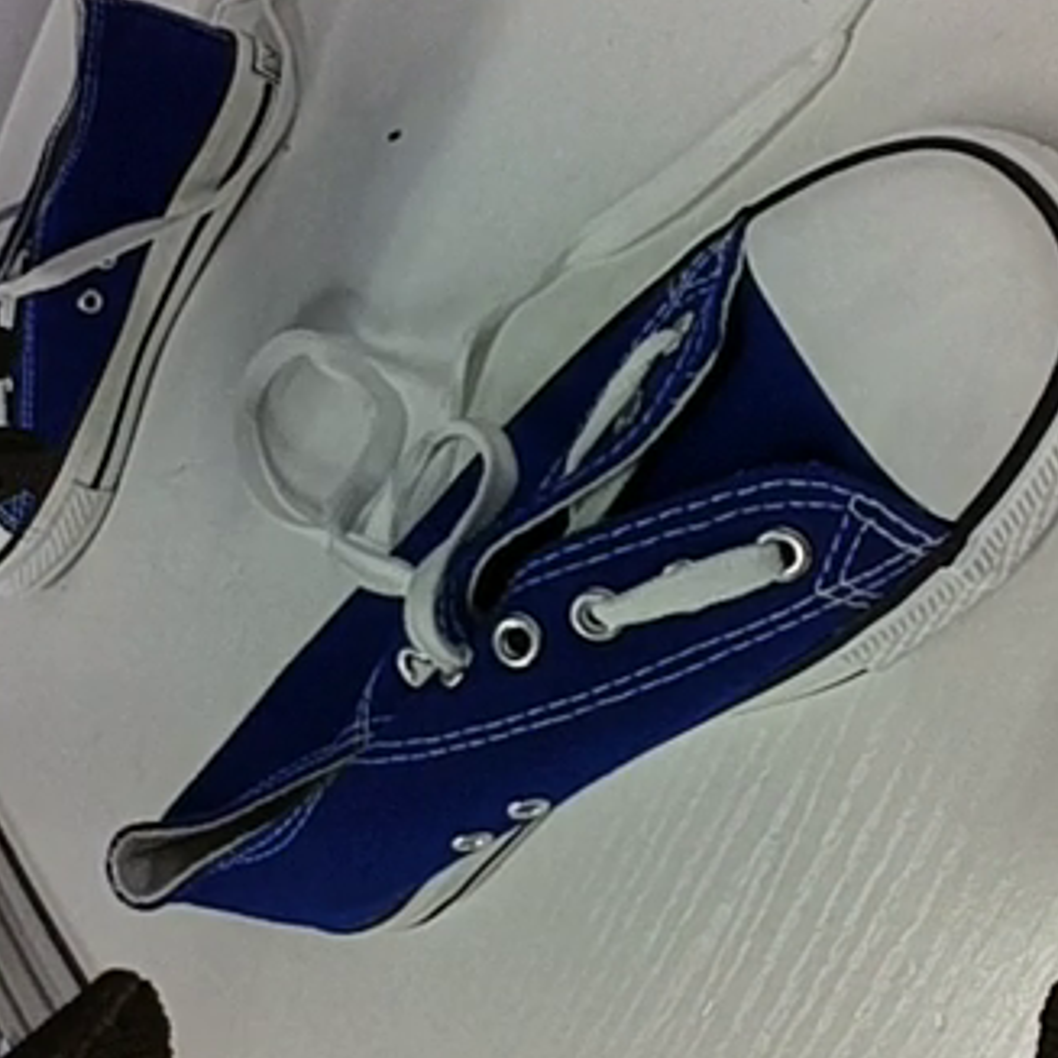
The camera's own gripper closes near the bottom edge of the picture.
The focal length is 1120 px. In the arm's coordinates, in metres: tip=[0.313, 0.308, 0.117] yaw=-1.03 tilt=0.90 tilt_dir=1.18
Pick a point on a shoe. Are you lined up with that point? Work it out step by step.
Shoe: at (800, 451)
Spot straight below the gripper: (1014, 863)
Offset right in the picture ≈ -0.019 m
Offset up in the picture ≈ 0.072 m
Picture right, in the arm's axes = (cos(yaw), sin(yaw)) = (cos(-1.03), sin(-1.03)) = (0.515, -0.857)
Picture up, in the arm's axes = (-sin(yaw), cos(yaw)) = (0.857, 0.515)
Move = offset right × picture right + offset up × picture up = -0.019 × (0.515, -0.857) + 0.072 × (0.857, 0.515) = (0.052, 0.053) m
Target = tip + move = (0.313, 0.308) + (0.052, 0.053) = (0.365, 0.361) m
Length of the move = √(0.052² + 0.053²) = 0.074 m
Lined up (within 0.02 m)? 0.074 ≥ 0.02, so no
